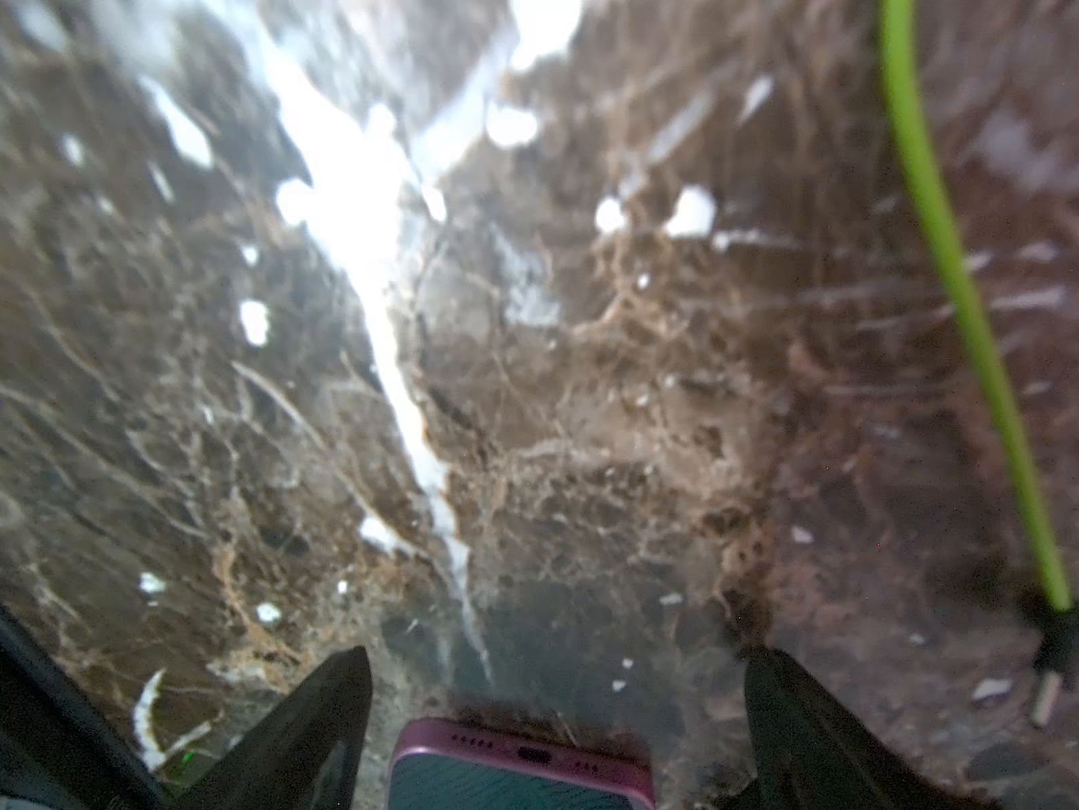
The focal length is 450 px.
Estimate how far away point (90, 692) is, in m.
0.126
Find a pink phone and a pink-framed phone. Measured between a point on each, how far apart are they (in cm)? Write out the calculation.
Pink phone: at (456, 766), depth ≈ 11.5 cm
Pink-framed phone: at (492, 749), depth ≈ 11.6 cm
Gap in the image plane ≈ 1.0 cm
Depth gap = 11.6 − 11.5 = 0.1 cm
Straight-line distance = √(gap in the image plane² + depth gap²) = √(1.0² + 0.1²) = 1.0 cm
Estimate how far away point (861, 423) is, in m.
0.071
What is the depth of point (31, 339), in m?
0.075
